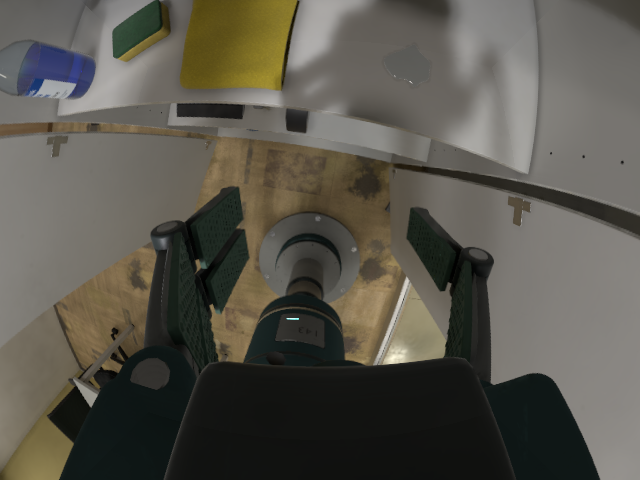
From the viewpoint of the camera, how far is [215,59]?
0.243 meters

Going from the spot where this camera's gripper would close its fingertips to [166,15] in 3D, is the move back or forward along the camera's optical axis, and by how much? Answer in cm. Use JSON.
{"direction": "forward", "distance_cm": 4.4}

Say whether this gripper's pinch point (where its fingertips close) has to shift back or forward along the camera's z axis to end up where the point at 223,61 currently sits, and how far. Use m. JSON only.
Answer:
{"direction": "forward", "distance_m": 0.069}

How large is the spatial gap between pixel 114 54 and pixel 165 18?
9.4 centimetres

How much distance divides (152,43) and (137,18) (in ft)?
0.179

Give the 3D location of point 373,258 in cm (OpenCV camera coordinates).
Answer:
(30.3, 10.5, 141.8)

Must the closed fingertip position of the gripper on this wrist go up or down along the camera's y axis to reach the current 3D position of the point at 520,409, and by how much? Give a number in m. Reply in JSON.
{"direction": "down", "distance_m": 0.039}

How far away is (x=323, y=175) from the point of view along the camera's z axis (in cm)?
127.9

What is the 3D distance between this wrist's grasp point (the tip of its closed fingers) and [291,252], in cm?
107.9

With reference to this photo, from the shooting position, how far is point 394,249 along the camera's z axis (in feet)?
4.034

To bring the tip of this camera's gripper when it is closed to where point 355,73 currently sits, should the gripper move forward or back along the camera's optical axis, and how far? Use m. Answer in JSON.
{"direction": "forward", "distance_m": 0.092}

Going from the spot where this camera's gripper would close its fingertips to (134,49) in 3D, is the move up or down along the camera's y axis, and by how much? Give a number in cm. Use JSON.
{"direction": "up", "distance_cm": 27.5}

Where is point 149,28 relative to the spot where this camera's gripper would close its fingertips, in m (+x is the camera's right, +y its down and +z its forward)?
(-0.243, -0.289, 0.033)

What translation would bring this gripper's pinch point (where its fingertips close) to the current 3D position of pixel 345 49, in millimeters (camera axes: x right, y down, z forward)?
(27, -234, 81)

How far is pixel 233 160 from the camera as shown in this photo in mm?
1256

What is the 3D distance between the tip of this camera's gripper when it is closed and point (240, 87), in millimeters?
226

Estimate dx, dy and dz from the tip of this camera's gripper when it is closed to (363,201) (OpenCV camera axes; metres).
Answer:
(0.225, -0.197, 1.142)

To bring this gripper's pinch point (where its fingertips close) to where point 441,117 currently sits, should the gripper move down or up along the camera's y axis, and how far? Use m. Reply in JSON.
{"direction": "up", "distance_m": 0.154}

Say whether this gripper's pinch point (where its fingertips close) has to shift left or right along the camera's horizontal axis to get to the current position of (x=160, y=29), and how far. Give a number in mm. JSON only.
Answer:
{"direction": "left", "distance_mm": 226}

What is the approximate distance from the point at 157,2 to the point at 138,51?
0.082 metres
